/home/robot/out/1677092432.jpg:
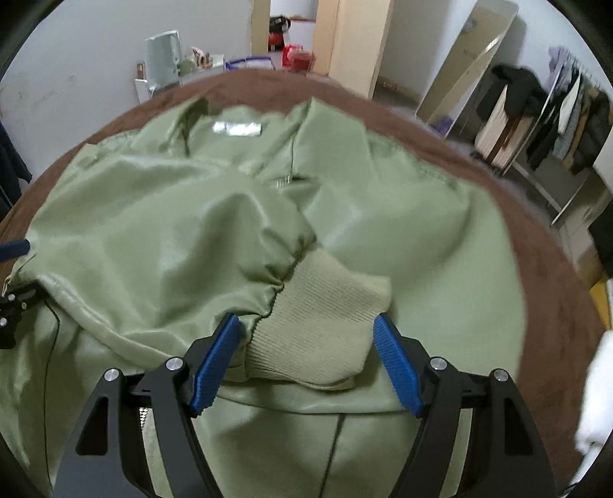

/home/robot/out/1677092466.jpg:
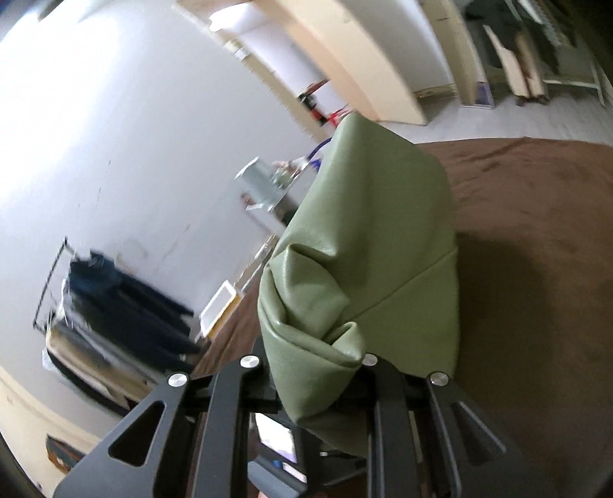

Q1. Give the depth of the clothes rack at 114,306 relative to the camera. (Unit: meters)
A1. approximately 0.76 m

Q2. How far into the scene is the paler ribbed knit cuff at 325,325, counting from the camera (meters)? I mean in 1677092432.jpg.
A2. approximately 0.13 m

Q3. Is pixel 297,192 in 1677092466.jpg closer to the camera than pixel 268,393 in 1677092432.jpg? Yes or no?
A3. no

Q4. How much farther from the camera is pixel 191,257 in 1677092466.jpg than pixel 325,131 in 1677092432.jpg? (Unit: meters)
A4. 1.04 m

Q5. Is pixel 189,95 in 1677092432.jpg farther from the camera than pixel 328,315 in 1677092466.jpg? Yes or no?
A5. yes

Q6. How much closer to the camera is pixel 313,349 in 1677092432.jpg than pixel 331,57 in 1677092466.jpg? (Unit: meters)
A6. 1.52 m

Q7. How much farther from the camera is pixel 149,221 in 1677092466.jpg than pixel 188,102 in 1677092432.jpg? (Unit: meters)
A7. 0.87 m

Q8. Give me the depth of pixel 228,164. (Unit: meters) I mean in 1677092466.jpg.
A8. approximately 1.32 m

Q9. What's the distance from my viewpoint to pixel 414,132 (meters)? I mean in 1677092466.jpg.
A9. approximately 1.49 m

